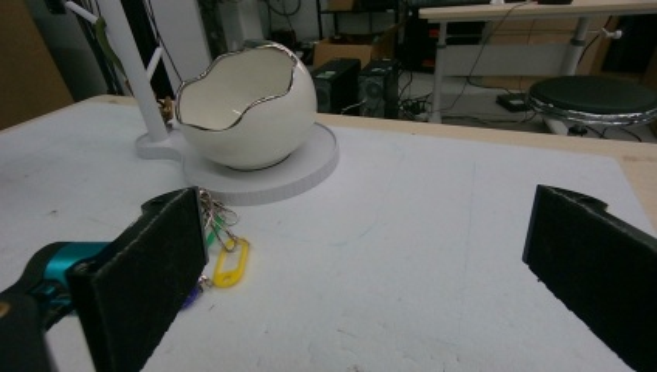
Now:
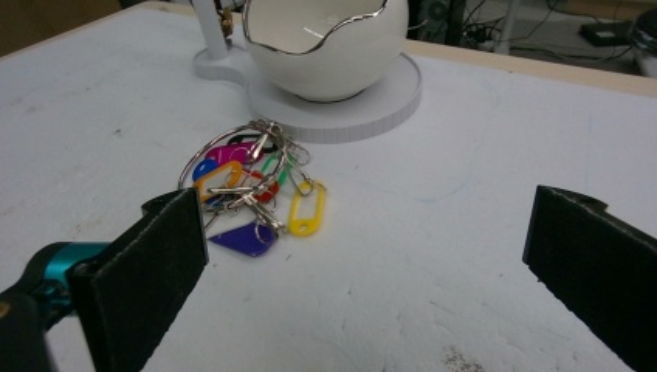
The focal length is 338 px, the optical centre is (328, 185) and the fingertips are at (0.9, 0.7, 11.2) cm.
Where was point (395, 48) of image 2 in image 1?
[307, 121]
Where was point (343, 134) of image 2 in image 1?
[267, 195]
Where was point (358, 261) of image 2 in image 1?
[275, 302]
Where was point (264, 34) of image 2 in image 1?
[196, 117]
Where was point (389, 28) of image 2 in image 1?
[299, 105]
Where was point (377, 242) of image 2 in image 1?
[293, 284]
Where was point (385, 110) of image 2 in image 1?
[304, 172]
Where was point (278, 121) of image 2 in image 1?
[208, 189]
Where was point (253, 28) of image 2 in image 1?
[184, 112]
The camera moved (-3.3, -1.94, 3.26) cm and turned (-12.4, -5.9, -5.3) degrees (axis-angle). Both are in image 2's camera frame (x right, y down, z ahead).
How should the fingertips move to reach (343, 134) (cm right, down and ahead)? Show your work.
In image 1: (267, 195)
Lens distortion: small
Without the rotation = (267, 195) rotated by (12.4, 5.9, 5.3) degrees = (304, 117)
Shift in x = 304 − 343 = -39 px
Pixels from centre = 304 − 328 = -24 px
Depth = (focal length × move right − pixels from centre × move ahead) / shift = (338 × (-3.3) − (-24) × 3.26) / (-39) = (-1115.4 − (-78.24)) / (-39) = -1037.16 / (-39) = 26.6 cm
Right of the camera = (x − centre x) × depth / focal length = (343 − 328) × 26.6 / 338 = 1.2 cm
Down from the camera = (y − centre y) × depth / focal length = (134 − 185) × 26.6 / 338 = -4.0 cm
From the fingertips = (right, down, depth) − fingertips = (1.2, -4.0, 26.6) − (0.9, 0.7, 11.2) = (0.3, -4.7, 15.4) cm
Between the fingers? no
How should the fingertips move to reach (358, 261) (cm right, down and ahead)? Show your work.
In image 1: (275, 302)
Lens distortion: small
Without the rotation = (275, 302) rotated by (12.4, 5.9, 5.3) degrees = (305, 220)
Shift in x = 305 − 358 = -53 px
Pixels from centre = 305 − 328 = -23 px
Depth = (focal length × move right − pixels from centre × move ahead) / shift = (338 × (-3.3) − (-23) × 3.26) / (-53) = (-1115.4 − (-74.98)) / (-53) = -1040.42 / (-53) = 19.6 cm
Right of the camera = (x − centre x) × depth / focal length = (358 − 328) × 19.6 / 338 = 1.7 cm
Down from the camera = (y − centre y) × depth / focal length = (261 − 185) × 19.6 / 338 = 4.4 cm
From the fingertips = (right, down, depth) − fingertips = (1.7, 4.4, 19.6) − (0.9, 0.7, 11.2) = (0.8, 3.7, 8.4) cm
Between the fingers? no
